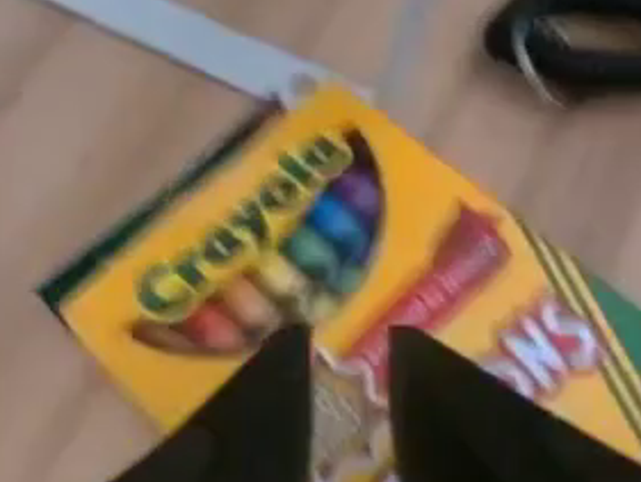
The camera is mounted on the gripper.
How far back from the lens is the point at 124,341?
12.3 centimetres

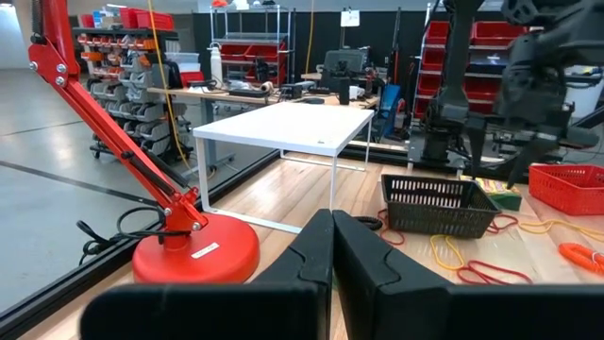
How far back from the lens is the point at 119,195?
228.3 centimetres

